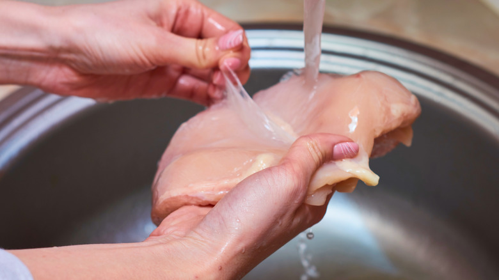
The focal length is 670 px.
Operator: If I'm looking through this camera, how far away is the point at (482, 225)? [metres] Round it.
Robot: Roughly 0.54 meters
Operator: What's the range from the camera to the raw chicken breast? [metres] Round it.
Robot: Roughly 0.47 meters
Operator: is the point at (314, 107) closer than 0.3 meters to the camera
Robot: Nope
